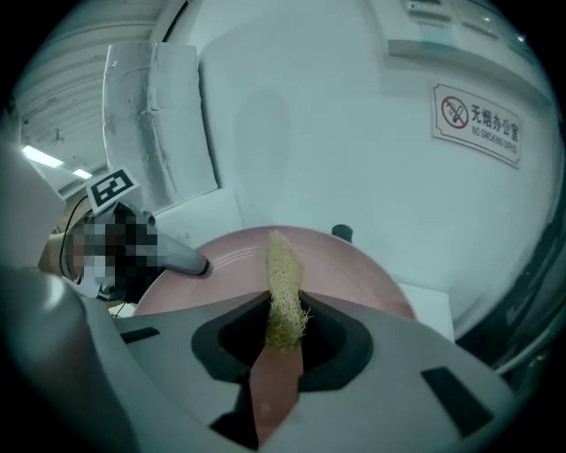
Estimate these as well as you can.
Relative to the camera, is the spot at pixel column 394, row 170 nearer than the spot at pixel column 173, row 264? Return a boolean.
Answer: False
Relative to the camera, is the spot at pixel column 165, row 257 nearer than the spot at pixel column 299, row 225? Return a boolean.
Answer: True
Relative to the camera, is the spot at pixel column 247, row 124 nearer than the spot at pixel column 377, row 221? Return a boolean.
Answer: False
